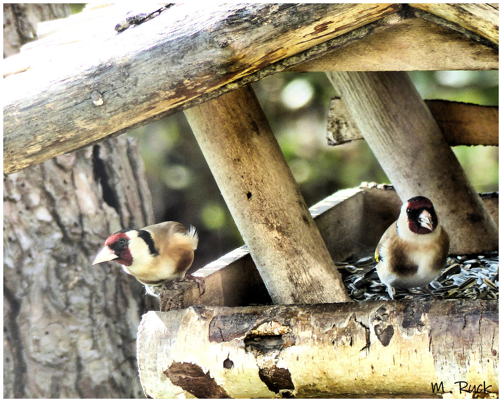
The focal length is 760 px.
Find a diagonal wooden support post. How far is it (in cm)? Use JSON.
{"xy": [264, 199], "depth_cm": 73.3}
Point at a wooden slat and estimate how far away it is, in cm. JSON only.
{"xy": [407, 50], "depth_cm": 61.0}
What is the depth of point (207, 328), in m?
0.660
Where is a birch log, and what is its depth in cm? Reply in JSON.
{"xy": [320, 350], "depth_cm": 63.7}
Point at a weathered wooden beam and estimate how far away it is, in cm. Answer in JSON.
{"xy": [154, 70], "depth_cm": 57.2}
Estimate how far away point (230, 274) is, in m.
0.787
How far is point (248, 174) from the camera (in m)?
0.731
